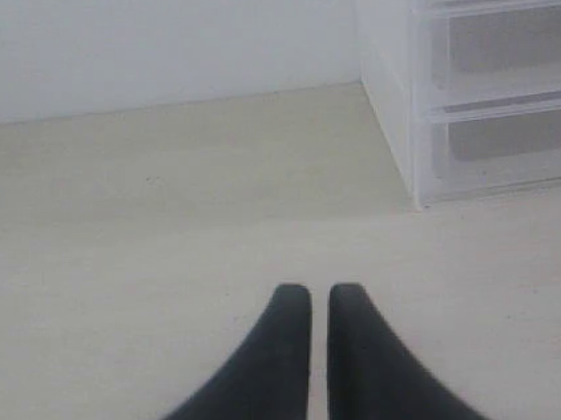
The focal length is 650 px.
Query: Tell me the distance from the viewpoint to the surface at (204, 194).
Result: Along the camera's viewing axis, the surface at (204, 194) is 546 millimetres out.
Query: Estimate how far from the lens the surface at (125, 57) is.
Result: The surface at (125, 57) is at a depth of 660 millimetres.
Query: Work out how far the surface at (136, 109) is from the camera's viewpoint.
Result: The range from the camera to the surface at (136, 109) is 693 millimetres.
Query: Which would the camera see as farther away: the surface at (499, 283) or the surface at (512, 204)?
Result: For the surface at (499, 283) versus the surface at (512, 204), the deeper object is the surface at (512, 204).
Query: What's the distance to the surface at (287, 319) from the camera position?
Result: The estimated depth of the surface at (287, 319) from the camera is 100 millimetres.
